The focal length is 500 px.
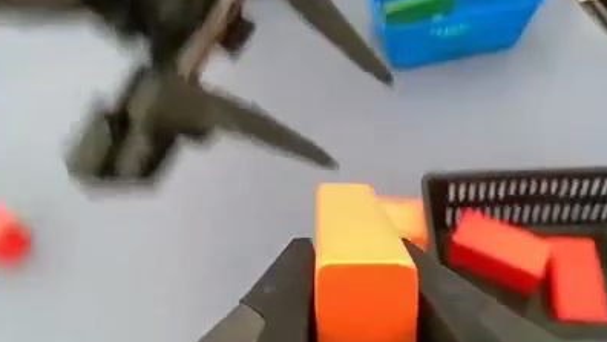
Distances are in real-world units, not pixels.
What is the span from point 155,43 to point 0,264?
29.7cm

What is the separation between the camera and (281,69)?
51.4 centimetres

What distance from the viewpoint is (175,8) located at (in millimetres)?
204

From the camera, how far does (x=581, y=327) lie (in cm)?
27.4

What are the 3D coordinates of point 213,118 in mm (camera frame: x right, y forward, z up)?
(-38, 211, 22)

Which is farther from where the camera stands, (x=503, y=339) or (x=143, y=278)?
(x=143, y=278)

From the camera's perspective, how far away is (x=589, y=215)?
1.158 ft

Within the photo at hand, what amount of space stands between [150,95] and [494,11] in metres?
0.36

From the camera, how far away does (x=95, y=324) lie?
36.1 centimetres

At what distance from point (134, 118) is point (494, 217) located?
0.27 m

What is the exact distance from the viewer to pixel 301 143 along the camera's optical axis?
212mm

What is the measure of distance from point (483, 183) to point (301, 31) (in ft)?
0.96

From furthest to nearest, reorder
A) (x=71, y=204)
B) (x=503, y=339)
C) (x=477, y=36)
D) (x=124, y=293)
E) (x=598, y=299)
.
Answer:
(x=477, y=36)
(x=71, y=204)
(x=124, y=293)
(x=598, y=299)
(x=503, y=339)

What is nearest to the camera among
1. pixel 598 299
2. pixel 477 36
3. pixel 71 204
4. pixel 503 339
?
pixel 503 339

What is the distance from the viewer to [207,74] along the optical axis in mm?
523

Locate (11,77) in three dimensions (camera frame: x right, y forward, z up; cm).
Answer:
(-33.0, 55.9, 10.5)

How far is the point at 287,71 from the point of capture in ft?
1.68

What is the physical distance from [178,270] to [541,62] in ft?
1.26

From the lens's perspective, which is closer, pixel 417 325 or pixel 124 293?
pixel 417 325

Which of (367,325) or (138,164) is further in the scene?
(138,164)

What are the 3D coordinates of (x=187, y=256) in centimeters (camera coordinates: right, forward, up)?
(-9.0, 38.7, -6.7)

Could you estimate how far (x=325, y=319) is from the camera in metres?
0.07

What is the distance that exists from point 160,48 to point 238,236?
0.686 ft
